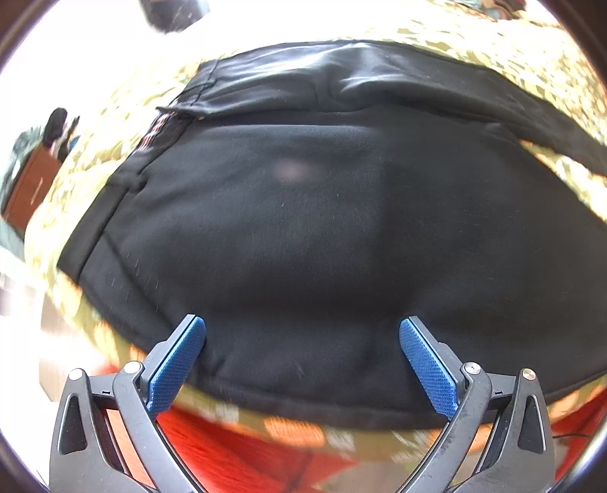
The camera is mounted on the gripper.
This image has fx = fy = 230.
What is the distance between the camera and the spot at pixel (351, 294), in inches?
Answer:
Approximately 4.0 inches
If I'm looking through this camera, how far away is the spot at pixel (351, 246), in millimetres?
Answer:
Approximately 109 millimetres
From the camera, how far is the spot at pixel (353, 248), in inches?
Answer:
Approximately 4.3 inches
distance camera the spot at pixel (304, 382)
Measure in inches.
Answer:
Approximately 3.5 inches
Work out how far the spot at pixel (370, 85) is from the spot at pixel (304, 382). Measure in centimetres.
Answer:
Approximately 19.5 centimetres
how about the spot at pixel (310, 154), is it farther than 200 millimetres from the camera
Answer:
Nope
